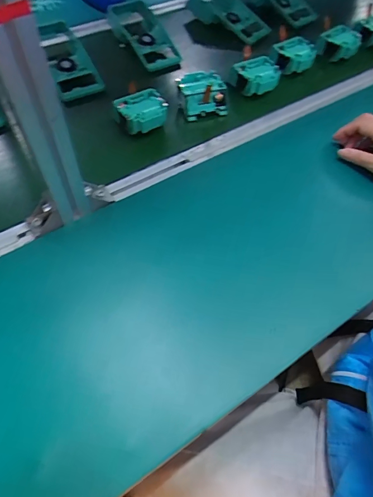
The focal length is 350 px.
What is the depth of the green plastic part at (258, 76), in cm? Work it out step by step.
Opposite edges: (229, 75), (280, 75)
Physical span ≈ 9.6 cm
Apparent span = 280 - 229 = 51 px
Distance from the camera = focal length * physical span / apparent span = 350 * 9.6 / 51 = 65.9 cm
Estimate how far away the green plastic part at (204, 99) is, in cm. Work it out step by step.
Opposite edges: (178, 96), (226, 96)
Physical span ≈ 8.8 cm
Apparent span = 226 - 178 = 48 px
Distance from the camera = focal length * physical span / apparent span = 350 * 8.8 / 48 = 64.2 cm
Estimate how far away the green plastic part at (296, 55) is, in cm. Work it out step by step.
Opposite edges: (270, 55), (316, 55)
Physical span ≈ 9.0 cm
Apparent span = 316 - 270 = 46 px
Distance from the camera = focal length * physical span / apparent span = 350 * 9.0 / 46 = 68.5 cm
